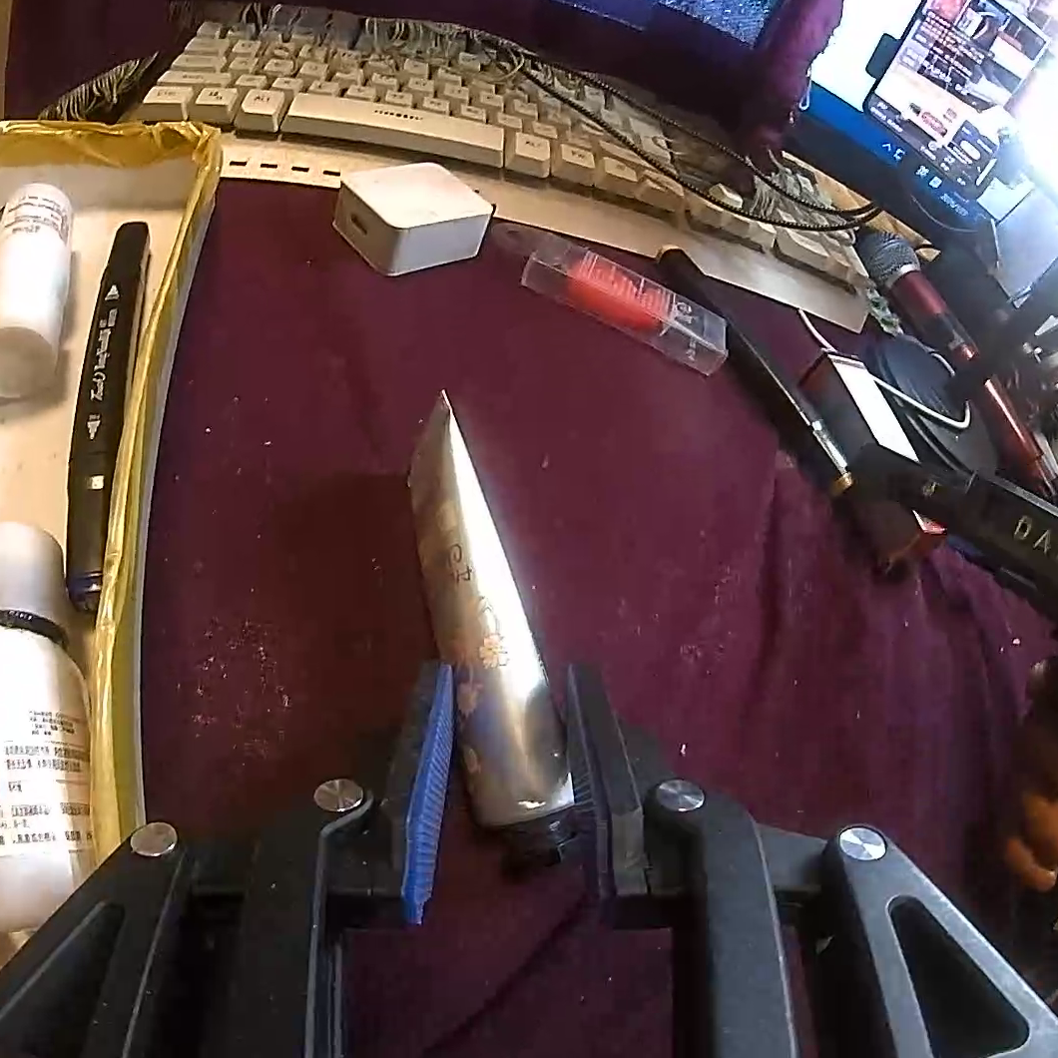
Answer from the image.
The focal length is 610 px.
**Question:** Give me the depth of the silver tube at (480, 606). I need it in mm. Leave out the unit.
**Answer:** 126

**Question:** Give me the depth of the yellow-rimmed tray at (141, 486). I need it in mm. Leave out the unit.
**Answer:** 116

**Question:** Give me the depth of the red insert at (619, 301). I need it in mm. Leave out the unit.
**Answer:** 225

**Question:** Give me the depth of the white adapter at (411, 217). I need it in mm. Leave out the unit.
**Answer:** 198

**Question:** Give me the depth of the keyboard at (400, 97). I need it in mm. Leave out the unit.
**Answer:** 241

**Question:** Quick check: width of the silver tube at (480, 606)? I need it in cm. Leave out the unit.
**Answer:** 2.1

